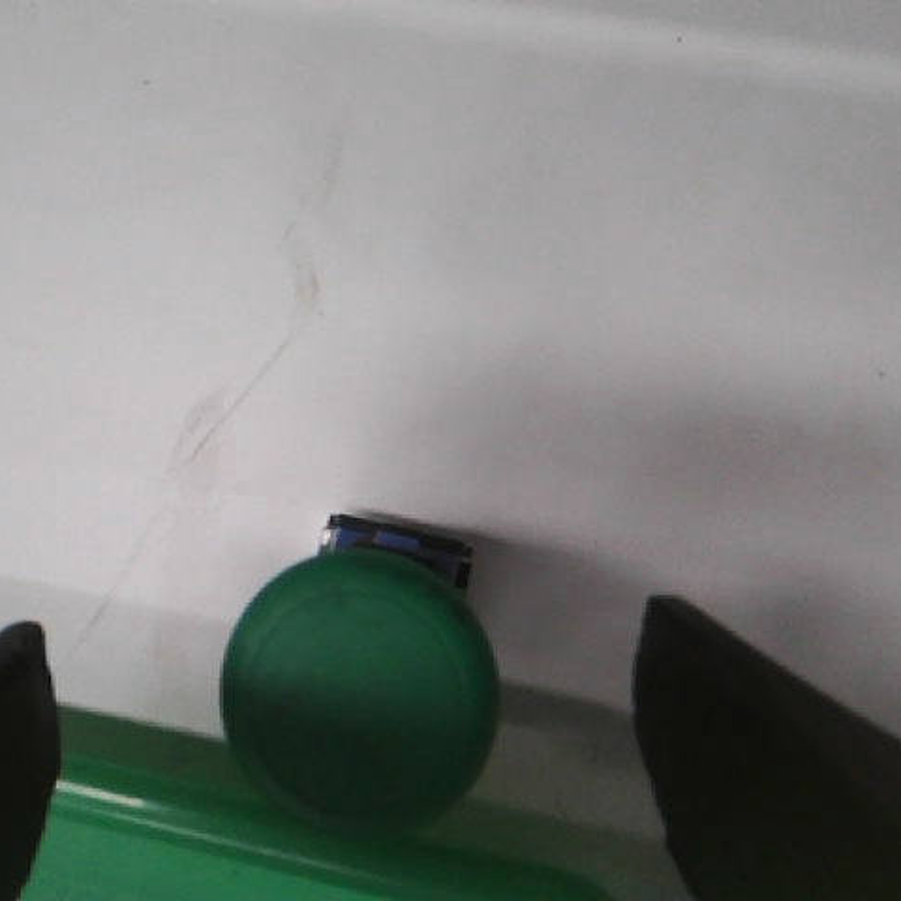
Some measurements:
Compute the depth of the green tray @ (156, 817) in camera coordinates. Use centimeters.
Looks like 17.6 cm.

What is the distance that the fingertips are from the green button, in centimeters?
I estimate 1.1 cm.

What's the vertical misalignment between the gripper heading and the green tray, seen in the wrist cam, in centimeters?
Around 6.0 cm down, I think.

Do I correct left or right to get aligned with the green tray?
Left, that's it.

